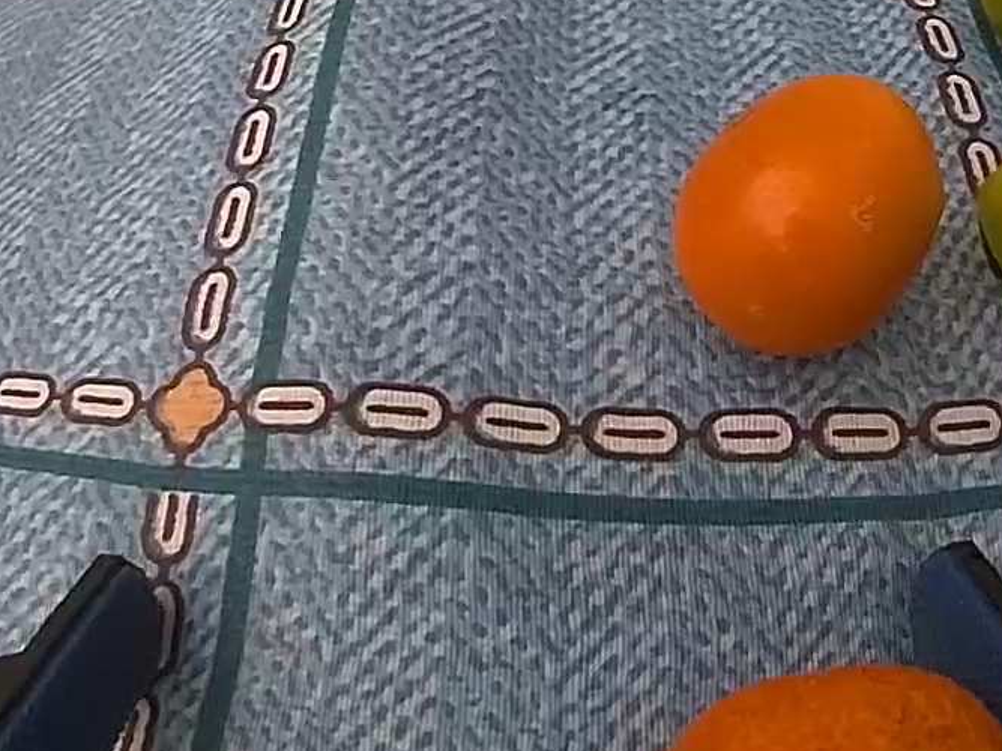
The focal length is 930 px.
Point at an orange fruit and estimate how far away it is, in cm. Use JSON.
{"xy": [805, 218], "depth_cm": 10.9}
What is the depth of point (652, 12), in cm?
17.1
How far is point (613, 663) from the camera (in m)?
0.106
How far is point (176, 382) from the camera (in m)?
0.129
